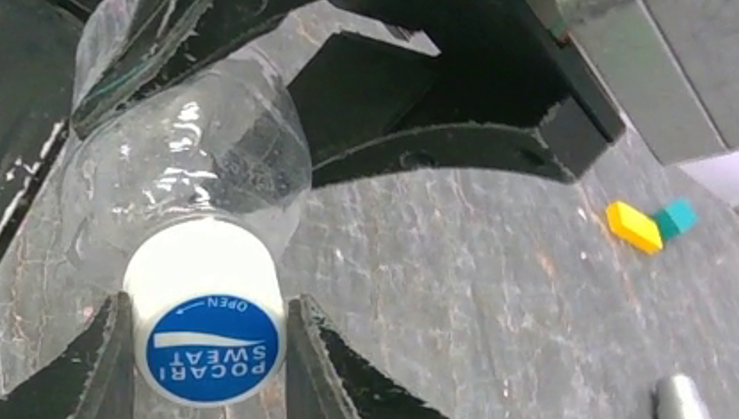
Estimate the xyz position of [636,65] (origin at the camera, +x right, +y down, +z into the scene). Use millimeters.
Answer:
(34, -19, 109)

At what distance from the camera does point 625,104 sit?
116 mm

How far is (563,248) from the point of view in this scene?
608 millimetres

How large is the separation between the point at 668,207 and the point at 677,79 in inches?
25.20

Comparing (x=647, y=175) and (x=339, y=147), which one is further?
(x=647, y=175)

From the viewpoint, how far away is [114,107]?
0.637ft

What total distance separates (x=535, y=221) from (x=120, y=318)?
50.7 centimetres

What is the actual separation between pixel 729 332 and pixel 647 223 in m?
0.12

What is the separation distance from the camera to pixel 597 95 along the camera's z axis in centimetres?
17.6

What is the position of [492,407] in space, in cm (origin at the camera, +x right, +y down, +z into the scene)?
(6.7, 11.3, 45.8)

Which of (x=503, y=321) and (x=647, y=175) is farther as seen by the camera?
(x=647, y=175)

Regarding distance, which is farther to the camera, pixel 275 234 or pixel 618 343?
pixel 618 343

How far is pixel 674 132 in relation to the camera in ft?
0.39

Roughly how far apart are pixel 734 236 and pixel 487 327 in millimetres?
464

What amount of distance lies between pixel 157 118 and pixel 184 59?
1.9cm

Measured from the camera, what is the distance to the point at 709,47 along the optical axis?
105 mm

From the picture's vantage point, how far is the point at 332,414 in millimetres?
88

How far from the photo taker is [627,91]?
0.11 metres

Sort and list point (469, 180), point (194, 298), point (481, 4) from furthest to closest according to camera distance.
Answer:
point (469, 180)
point (481, 4)
point (194, 298)

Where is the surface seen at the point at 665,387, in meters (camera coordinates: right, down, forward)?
(0.198, 0.123, 0.572)

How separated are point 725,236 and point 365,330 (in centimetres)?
54.6

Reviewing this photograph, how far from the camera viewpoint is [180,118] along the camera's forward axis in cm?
17.0

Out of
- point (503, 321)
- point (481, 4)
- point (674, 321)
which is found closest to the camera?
point (481, 4)
